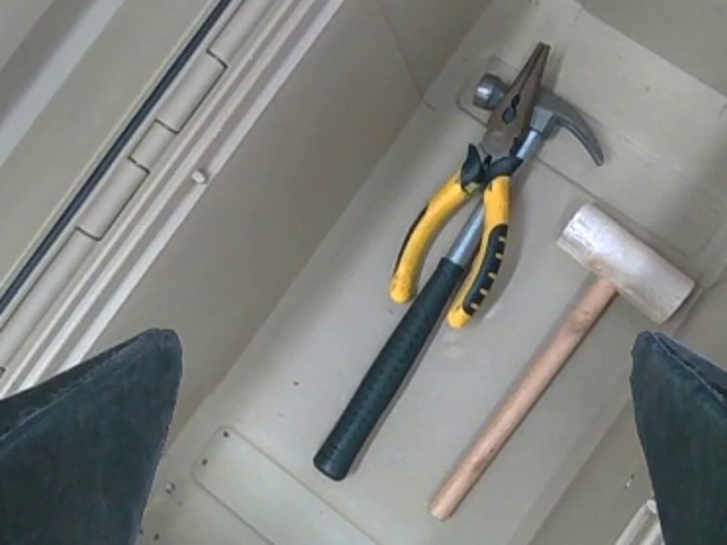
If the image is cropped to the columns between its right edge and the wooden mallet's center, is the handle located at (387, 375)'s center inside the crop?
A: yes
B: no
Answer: B: no
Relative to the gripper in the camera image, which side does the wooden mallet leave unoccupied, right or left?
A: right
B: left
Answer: B: left
